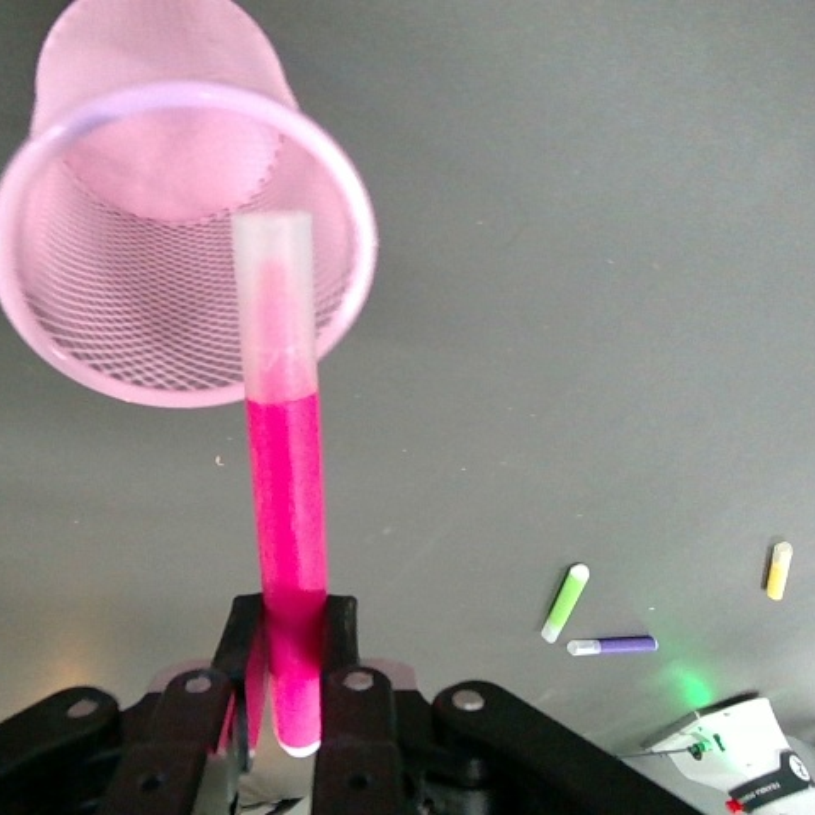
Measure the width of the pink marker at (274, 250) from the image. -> ~1.4 centimetres
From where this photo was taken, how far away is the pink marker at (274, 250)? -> ~11.8 centimetres
